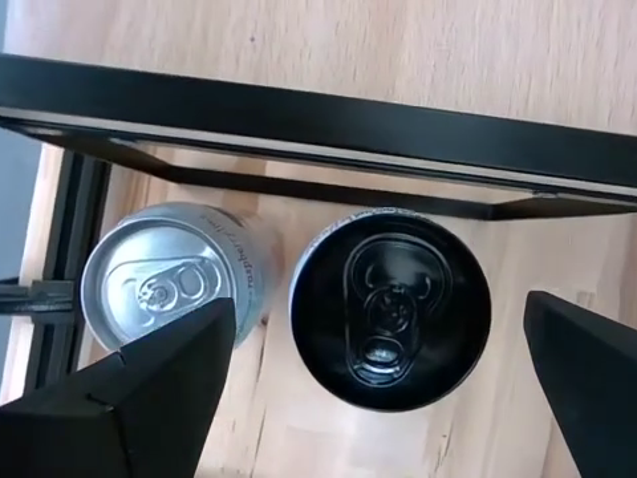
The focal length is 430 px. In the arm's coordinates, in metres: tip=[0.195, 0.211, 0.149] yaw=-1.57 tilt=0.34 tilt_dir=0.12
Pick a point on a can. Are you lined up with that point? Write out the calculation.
Can: pixel (388, 286)
Where the gripper would land: (372, 314)
Offset right in the image ≈ 0.004 m
Offset up in the image ≈ 0.007 m
Image right, in the arm's axes = (cos(yaw), sin(yaw)) = (cos(-1.57), sin(-1.57)) = (0.001, -1.000)
Image up, in the arm's axes = (-sin(yaw), cos(yaw)) = (1.000, 0.001)
Move = offset right × image right + offset up × image up = 0.004 × (0.001, -1.000) + 0.007 × (1.000, 0.001) = (0.007, -0.004) m
Target = tip + move = (0.195, 0.211) + (0.007, -0.004) = (0.202, 0.207) m
Distance to move = √(0.007² + (-0.004)²) = 0.008 m
Lined up (within 0.02 m)? 0.008 < 0.02, so yes
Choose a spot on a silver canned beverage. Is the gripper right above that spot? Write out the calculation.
Silver canned beverage: pixel (185, 254)
Where the gripper would land: (372, 314)
Offset right in the image ≈ -0.062 m
Offset up in the image ≈ 0.015 m
Image right, in the arm's axes = (cos(yaw), sin(yaw)) = (cos(-1.57), sin(-1.57)) = (0.001, -1.000)
Image up, in the arm's axes = (-sin(yaw), cos(yaw)) = (1.000, 0.001)
Move = offset right × image right + offset up × image up = -0.062 × (0.001, -1.000) + 0.015 × (1.000, 0.001) = (0.015, 0.062) m
Target = tip + move = (0.195, 0.211) + (0.015, 0.062) = (0.210, 0.273) m
Distance to move = √(0.015² + 0.062²) = 0.064 m
Lined up (within 0.02 m)? 0.064 ≥ 0.02, so no
